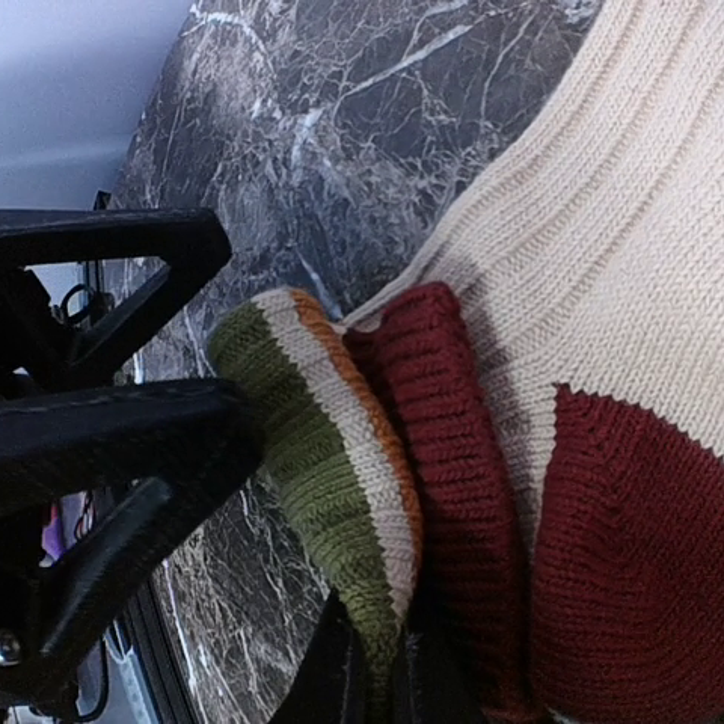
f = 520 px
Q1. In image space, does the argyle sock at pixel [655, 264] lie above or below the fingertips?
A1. above

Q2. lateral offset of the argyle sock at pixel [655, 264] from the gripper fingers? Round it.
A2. 4 cm right

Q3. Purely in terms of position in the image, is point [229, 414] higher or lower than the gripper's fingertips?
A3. higher

